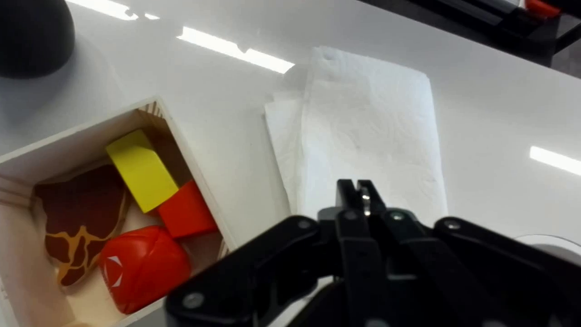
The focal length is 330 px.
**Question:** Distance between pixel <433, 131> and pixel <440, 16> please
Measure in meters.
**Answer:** 0.177 meters.

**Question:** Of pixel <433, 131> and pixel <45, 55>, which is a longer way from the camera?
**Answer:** Pixel <433, 131>.

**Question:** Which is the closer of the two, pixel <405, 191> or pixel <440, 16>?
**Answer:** Pixel <405, 191>.

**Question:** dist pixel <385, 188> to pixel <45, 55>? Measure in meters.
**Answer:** 0.292 meters.

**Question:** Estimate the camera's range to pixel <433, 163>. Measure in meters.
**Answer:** 0.299 meters.

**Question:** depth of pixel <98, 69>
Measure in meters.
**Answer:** 0.296 meters.

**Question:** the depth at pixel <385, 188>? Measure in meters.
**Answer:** 0.288 meters.

